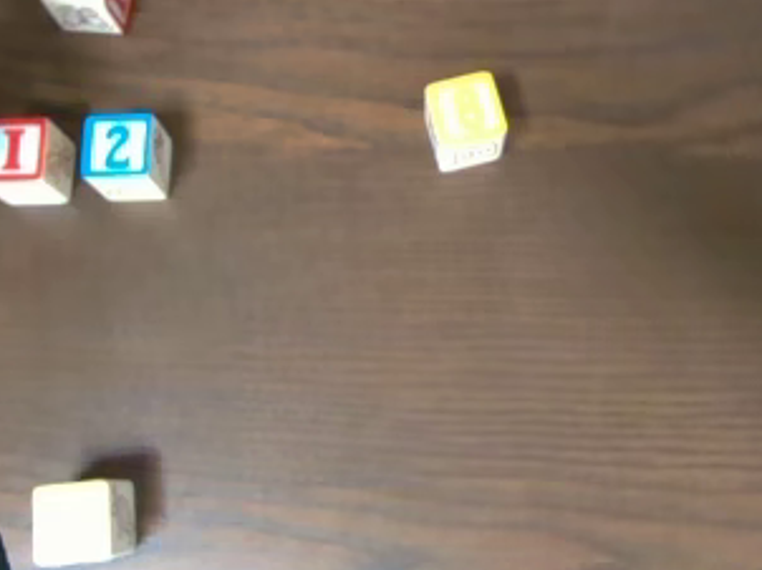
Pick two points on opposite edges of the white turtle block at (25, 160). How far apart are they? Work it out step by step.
True span ≈ 3.8 cm
Edge pixels: (25, 119), (25, 205)
Span in the image = 205 - 119 = 86 px
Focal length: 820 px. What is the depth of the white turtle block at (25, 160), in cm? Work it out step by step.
Depth = focal length · true span / span in the image = 820 · 3.8 / 86 = 36.2 cm
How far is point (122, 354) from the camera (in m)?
0.362
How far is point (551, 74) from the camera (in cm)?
38.7
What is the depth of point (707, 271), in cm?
36.2
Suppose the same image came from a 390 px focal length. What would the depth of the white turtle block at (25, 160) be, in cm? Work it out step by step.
Depth = focal length · true span / span in the image = 390 · 3.8 / 86 = 17.2 cm
